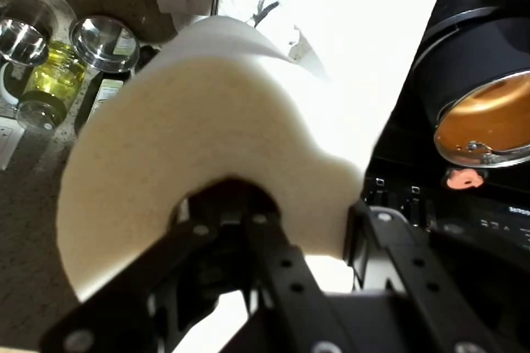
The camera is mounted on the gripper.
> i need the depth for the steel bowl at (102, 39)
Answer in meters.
approximately 0.783 meters
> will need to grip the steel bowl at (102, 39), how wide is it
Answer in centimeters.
approximately 12.8 centimeters
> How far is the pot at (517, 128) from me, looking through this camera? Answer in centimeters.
approximately 70.9 centimeters
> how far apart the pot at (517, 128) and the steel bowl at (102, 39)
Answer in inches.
approximately 30.4 inches
